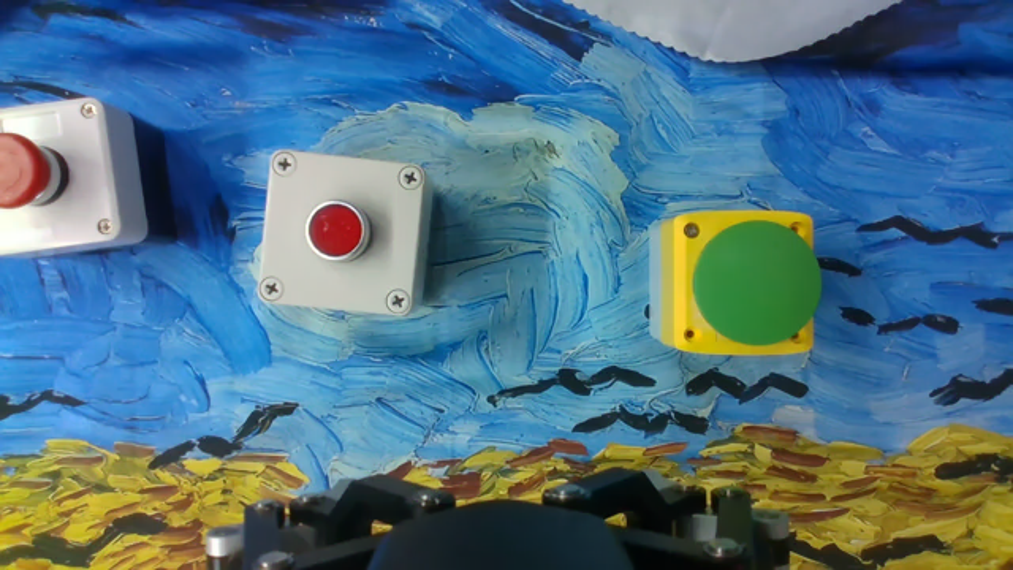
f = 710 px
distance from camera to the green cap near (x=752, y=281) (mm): 342
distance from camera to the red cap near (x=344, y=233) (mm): 329
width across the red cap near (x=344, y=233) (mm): 27
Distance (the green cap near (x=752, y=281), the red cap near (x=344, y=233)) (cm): 19.4
